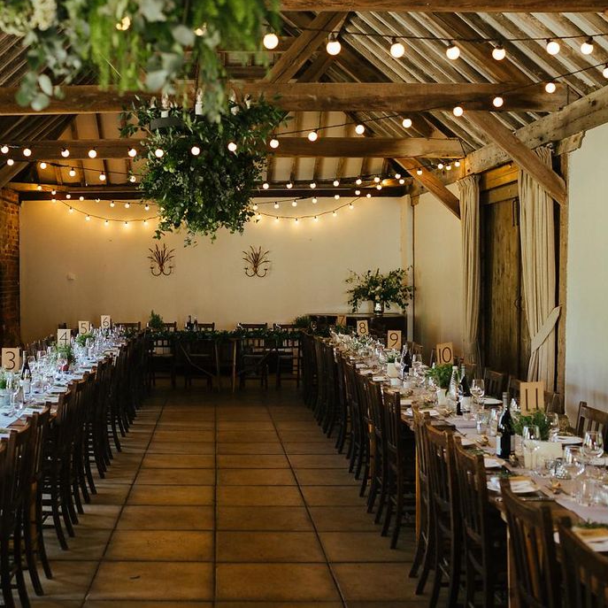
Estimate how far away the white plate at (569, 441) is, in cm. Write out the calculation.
Edges: (556, 439), (582, 439)
Actual size ~ 15.4 cm
Apparent size = 582 - 556 = 26 px
Focal length ~ 830 px
Depth = focal length * actual size / apparent size = 830 * 15.4 / 26 = 491.6 cm
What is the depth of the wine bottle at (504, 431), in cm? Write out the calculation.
Edges: (507, 394), (504, 460)
Actual size ~ 35.7 cm
Apparent size = sqrt((507 - 504)**2 + (460 - 394)**2) = 66 px
Depth = focal length * actual size / apparent size = 830 * 35.7 / 66 = 449.0 cm
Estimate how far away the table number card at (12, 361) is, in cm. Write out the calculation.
Edges: (11, 347), (11, 371)
Actual size ~ 20.3 cm
Apparent size = 371 - 347 = 24 px
Depth = focal length * actual size / apparent size = 830 * 20.3 / 24 = 702.0 cm
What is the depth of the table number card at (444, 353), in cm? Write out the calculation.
Edges: (444, 342), (444, 364)
Actual size ~ 20.7 cm
Apparent size = 364 - 342 = 22 px
Depth = focal length * actual size / apparent size = 830 * 20.7 / 22 = 781.0 cm
